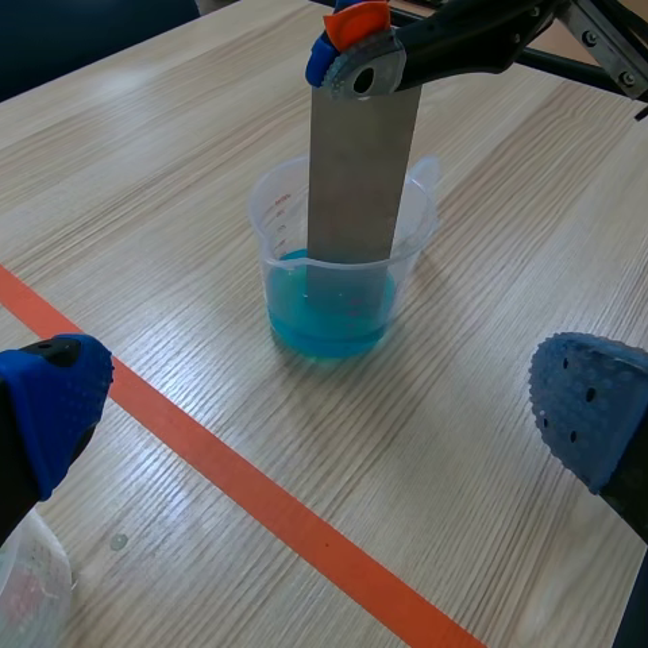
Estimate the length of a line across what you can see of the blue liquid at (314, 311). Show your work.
True size: about 6.7 cm
Edge pixels: (269, 310), (389, 314)
Apparent size = sqrt((389 - 269)^2 + (314 - 310)^2) = 120 px
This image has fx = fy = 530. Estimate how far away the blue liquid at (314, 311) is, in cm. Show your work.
Distance = focal length * true size / apparent size = 530 * 6.7 / 120 = 29.6 cm
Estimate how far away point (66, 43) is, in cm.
55.3
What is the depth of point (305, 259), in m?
0.253
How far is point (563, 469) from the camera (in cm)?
26.7
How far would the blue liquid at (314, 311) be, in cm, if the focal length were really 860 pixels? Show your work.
Distance = focal length * true size / apparent size = 860 * 6.7 / 120 = 48.0 cm
